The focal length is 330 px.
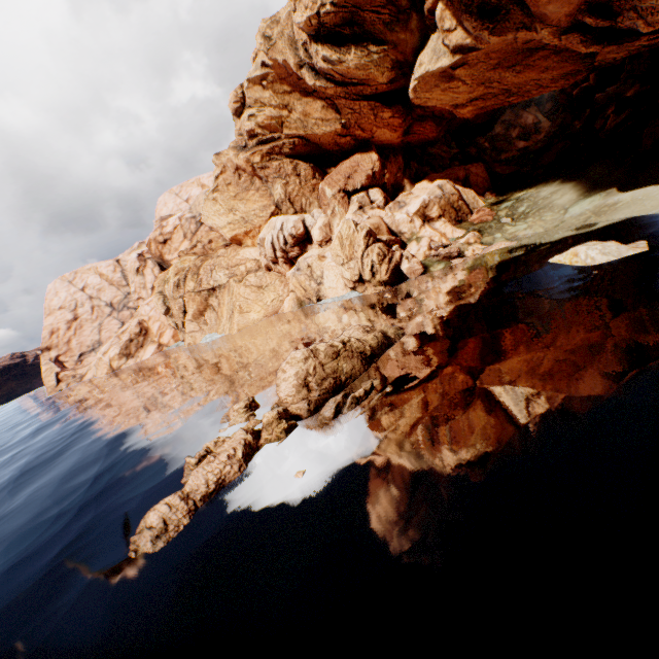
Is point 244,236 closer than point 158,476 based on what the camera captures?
No

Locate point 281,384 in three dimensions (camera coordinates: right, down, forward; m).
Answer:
(-2.49, 2.86, 17.11)

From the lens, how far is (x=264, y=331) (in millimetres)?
42375

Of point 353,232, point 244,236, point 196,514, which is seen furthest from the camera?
point 244,236

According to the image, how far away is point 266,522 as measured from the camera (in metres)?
10.4

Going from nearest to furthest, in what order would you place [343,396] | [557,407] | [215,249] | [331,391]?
[557,407] < [343,396] < [331,391] < [215,249]

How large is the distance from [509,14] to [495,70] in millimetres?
6508

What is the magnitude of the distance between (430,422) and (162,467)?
1401 cm

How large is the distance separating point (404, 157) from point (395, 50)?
886 inches

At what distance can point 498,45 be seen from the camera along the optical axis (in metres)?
26.3

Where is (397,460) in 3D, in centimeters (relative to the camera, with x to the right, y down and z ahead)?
(220, 422, 1059)

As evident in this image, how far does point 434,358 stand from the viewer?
1612 centimetres

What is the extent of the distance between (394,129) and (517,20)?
19.0 meters

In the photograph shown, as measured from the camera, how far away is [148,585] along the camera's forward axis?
9922 millimetres

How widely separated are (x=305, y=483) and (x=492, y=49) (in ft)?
115

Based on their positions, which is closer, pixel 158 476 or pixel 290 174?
pixel 158 476

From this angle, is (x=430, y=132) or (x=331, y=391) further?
(x=430, y=132)

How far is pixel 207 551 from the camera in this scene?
10.3 metres

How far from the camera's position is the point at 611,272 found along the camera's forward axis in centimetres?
1711

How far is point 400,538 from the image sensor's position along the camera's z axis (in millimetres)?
8078

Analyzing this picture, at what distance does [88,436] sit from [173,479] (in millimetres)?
19800

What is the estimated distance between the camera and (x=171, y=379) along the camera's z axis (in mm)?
37438

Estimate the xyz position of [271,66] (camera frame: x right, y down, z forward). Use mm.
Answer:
(-7013, -31713, 39719)
